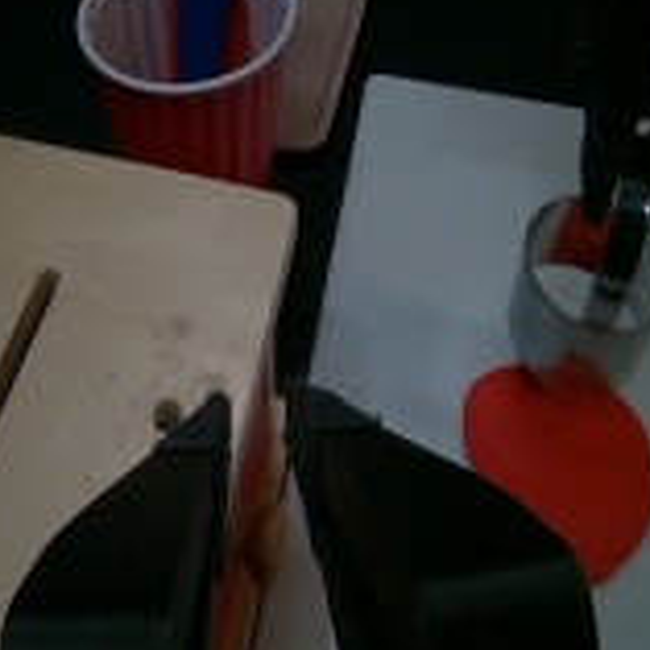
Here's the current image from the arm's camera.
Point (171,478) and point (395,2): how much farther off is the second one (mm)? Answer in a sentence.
The distance from the camera to point (395,2) exceeds that to point (171,478) by 371 millimetres.
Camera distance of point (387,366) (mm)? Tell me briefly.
By my estimate, point (387,366) is 316 millimetres from the camera.
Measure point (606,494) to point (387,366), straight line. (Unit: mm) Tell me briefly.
The distance from point (606,494) to point (387,366) is 100 millimetres.
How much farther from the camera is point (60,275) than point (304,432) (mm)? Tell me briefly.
The range offset of point (60,275) beyond point (304,432) is 76 millimetres.
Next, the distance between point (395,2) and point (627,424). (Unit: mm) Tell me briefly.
Straight-line distance, point (395,2) to point (627,424): 280 millimetres.
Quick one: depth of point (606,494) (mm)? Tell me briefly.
The camera is separated from point (606,494) by 281 millimetres.
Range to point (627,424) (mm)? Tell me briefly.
The camera's distance to point (627,424) comes out to 298 millimetres.
